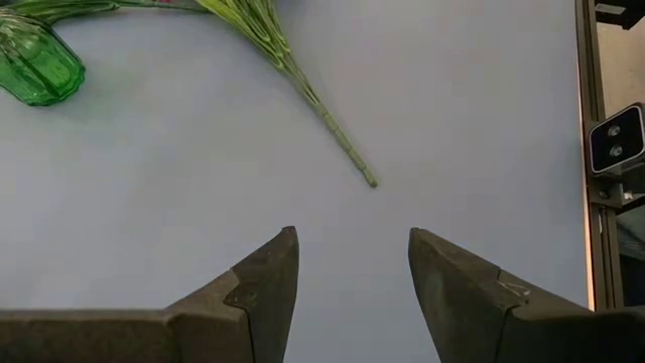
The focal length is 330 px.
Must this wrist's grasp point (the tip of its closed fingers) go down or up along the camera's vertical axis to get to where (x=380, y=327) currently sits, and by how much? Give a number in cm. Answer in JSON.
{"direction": "down", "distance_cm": 8.1}

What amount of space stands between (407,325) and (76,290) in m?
0.239

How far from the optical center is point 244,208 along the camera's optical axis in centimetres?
25.8

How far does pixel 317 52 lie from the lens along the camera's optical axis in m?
0.317

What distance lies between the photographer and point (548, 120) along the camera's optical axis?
292 millimetres

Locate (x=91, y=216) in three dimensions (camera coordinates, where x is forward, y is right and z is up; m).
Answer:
(0.254, -0.184, -0.025)

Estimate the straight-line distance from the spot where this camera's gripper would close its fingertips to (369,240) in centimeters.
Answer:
14.4

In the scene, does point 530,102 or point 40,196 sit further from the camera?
point 530,102

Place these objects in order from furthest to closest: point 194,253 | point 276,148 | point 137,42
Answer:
point 137,42, point 276,148, point 194,253

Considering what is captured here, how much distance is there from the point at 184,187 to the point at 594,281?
32.3cm

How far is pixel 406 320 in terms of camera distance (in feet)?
0.753

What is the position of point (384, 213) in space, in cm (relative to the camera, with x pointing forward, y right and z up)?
(25.8, 4.6, -2.2)

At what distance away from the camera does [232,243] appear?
0.813ft

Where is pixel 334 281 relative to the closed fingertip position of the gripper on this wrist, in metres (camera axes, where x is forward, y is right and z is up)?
(0.129, -0.004, -0.052)

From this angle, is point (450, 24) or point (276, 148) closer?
point (276, 148)

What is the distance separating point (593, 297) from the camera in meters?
0.236

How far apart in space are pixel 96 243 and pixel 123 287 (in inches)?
1.69

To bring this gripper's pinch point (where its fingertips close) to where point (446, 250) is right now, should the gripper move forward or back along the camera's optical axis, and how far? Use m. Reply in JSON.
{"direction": "back", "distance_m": 0.024}

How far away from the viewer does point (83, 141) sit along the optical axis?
279mm

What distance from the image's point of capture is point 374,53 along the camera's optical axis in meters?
0.317

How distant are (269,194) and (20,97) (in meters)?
0.235

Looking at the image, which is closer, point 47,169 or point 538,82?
point 47,169

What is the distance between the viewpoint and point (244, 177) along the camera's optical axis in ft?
0.878

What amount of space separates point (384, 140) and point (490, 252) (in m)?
0.122

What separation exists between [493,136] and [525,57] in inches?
4.03

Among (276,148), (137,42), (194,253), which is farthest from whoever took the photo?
(137,42)

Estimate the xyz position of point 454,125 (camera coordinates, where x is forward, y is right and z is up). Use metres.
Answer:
(0.289, 0.114, 0.052)
